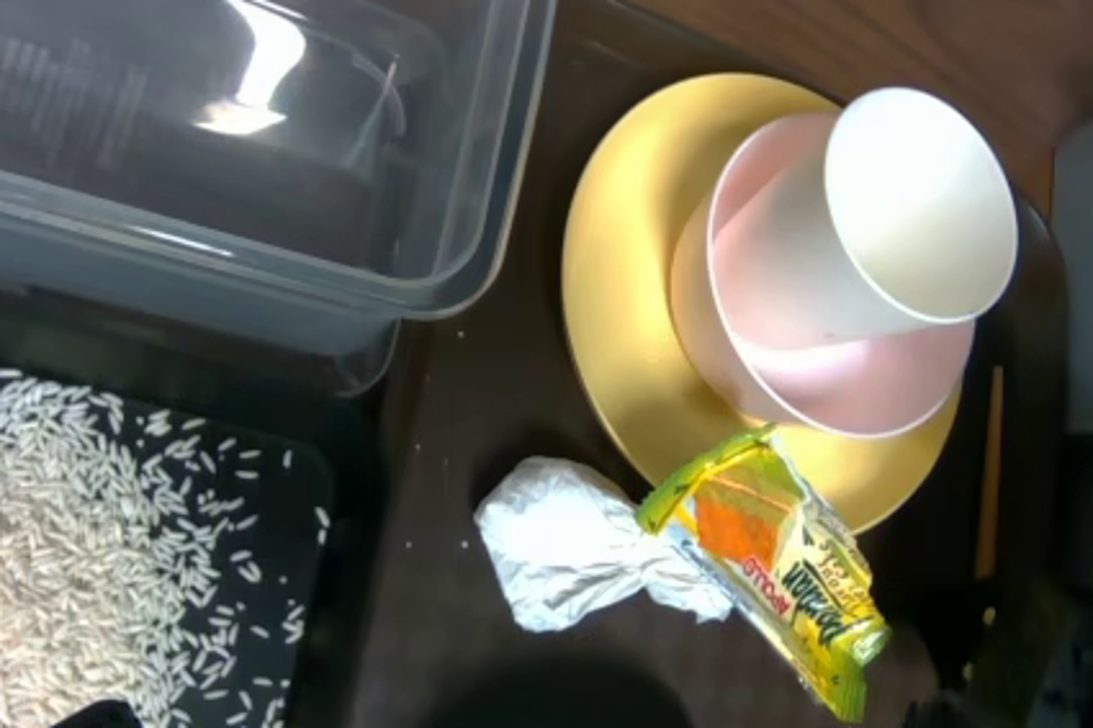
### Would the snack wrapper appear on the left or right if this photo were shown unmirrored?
right

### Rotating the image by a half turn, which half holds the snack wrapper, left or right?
left

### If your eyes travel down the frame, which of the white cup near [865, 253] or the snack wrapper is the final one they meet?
the snack wrapper

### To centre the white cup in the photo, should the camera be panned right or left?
right

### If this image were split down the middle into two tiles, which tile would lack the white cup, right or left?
left

